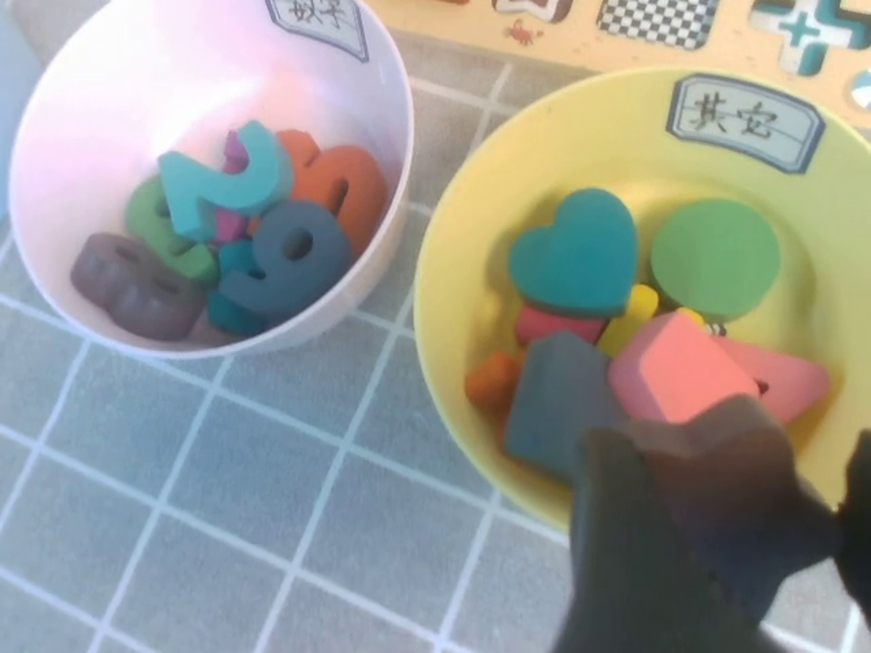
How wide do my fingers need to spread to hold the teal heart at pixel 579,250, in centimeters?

3.3 cm

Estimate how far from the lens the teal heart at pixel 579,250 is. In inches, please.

8.8 in

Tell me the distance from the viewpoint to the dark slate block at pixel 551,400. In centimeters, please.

20.2 cm

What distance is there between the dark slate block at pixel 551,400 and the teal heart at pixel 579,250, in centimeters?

4.5 cm

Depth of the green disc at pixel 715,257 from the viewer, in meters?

0.227 m

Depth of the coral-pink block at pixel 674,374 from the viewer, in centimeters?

20.1 cm

